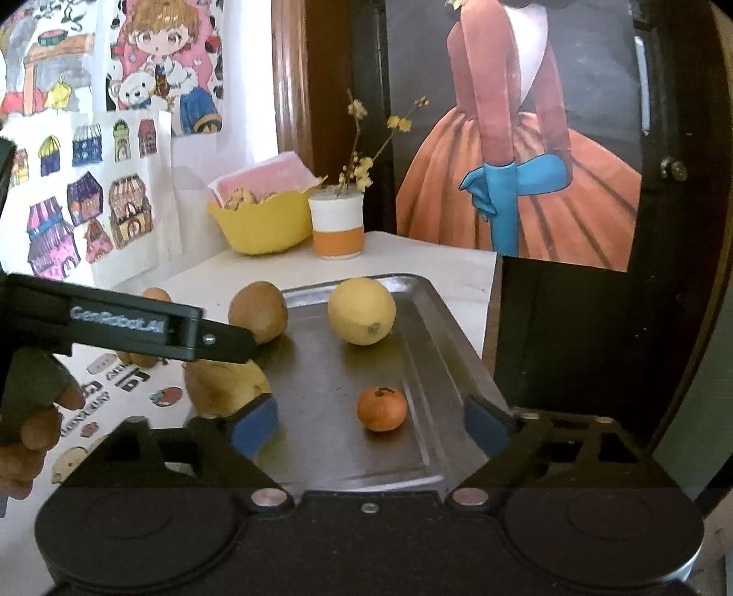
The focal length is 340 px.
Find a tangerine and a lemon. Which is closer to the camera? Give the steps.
Tangerine: pixel (381, 409), depth ≈ 19.5 cm
Lemon: pixel (361, 311), depth ≈ 26.6 cm
Depths: 19.5 < 26.6
Closer: tangerine
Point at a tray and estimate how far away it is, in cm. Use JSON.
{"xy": [426, 321], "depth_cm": 31.2}
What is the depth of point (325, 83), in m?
0.603
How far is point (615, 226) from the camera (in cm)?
63.0
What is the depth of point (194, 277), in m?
0.501
